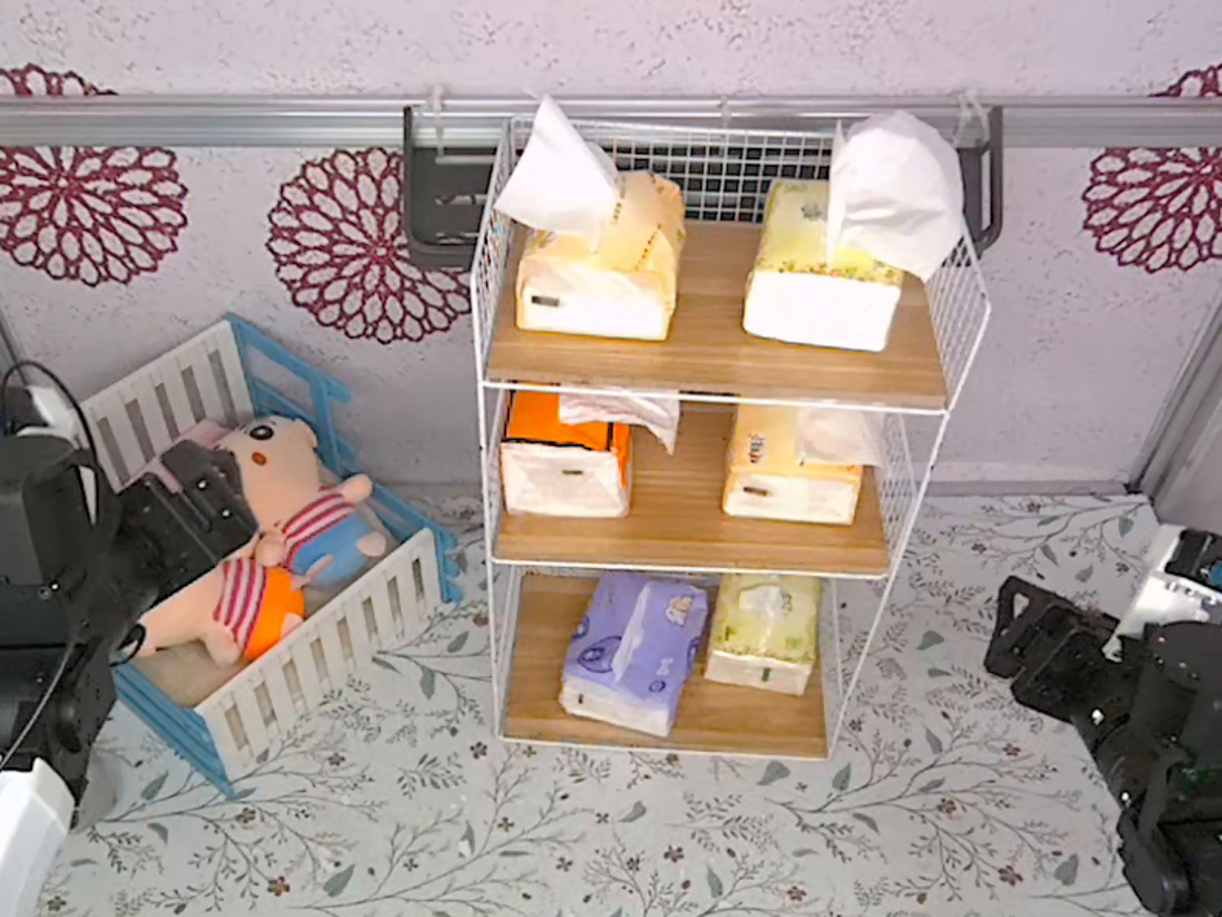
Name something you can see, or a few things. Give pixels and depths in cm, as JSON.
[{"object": "orange tissue pack", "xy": [565, 453], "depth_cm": 83.1}, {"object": "yellow-green tissue box", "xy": [835, 255], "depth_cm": 71.7}, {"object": "pale yellow tissue pack", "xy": [806, 463], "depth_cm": 83.7}]
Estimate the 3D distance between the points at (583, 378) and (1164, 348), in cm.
73.8
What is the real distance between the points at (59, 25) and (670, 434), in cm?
58.4
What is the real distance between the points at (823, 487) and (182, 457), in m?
0.451
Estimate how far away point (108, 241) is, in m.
1.056
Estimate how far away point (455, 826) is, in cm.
99.3
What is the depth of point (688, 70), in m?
0.939
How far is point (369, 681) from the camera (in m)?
1.088
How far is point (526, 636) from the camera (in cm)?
109.6
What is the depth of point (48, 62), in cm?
92.5
